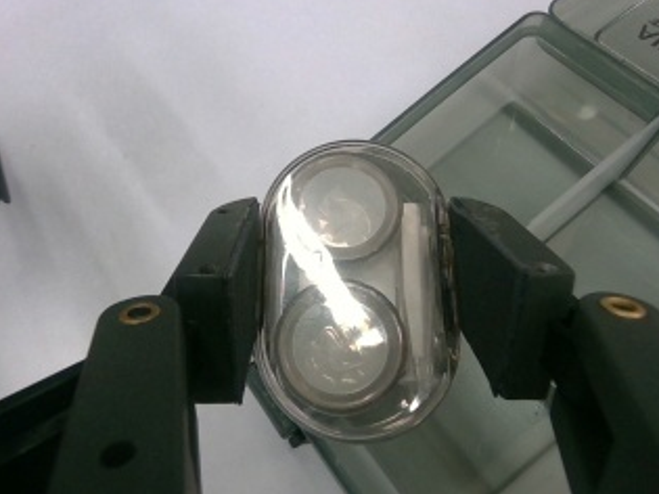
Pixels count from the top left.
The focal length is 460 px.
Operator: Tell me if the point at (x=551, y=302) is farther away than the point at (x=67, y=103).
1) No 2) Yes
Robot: 1)
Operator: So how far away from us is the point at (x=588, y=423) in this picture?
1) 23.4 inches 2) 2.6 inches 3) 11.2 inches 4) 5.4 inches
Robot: 2)
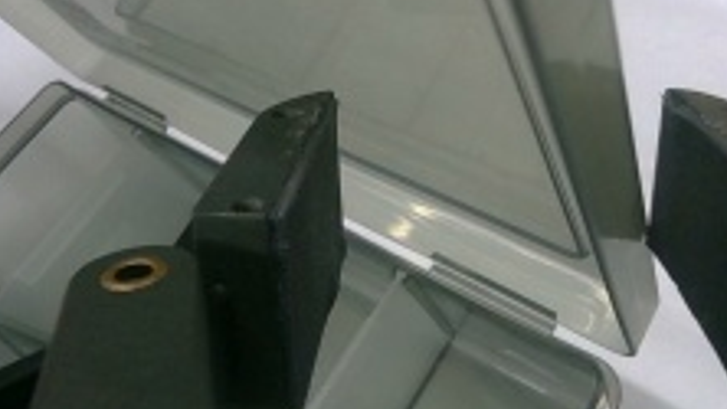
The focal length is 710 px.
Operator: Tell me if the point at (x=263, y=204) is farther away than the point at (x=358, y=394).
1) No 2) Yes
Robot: 1)
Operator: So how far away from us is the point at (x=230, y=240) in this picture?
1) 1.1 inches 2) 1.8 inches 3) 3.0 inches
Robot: 3)
